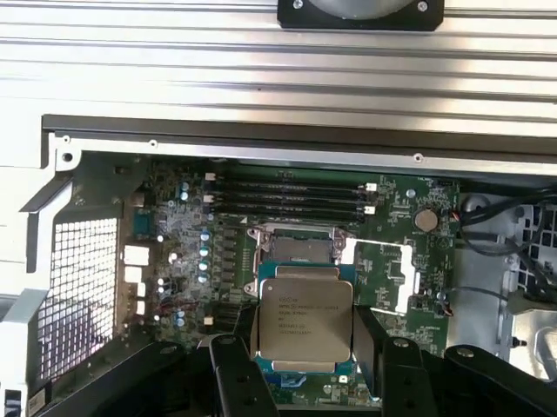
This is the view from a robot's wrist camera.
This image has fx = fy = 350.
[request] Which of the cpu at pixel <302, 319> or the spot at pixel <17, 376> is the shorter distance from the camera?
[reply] cpu at pixel <302, 319>
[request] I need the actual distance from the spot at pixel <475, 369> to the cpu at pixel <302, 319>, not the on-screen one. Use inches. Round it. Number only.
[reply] 3
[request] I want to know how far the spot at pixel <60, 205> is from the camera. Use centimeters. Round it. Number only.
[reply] 21
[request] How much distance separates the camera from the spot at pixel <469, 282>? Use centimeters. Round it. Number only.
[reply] 33
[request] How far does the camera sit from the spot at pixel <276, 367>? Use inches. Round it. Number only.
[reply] 6
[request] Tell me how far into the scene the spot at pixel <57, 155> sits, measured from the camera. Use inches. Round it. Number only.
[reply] 7
